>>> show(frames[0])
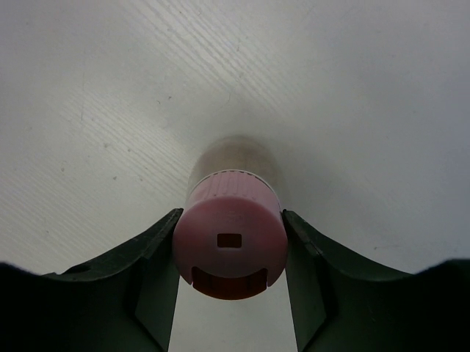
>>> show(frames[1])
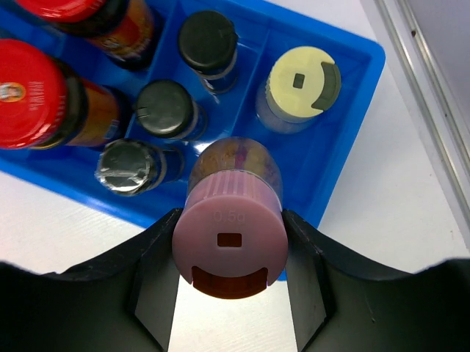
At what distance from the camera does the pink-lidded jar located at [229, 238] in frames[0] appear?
About 114 millimeters

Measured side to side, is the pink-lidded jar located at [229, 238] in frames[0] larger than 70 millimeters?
No

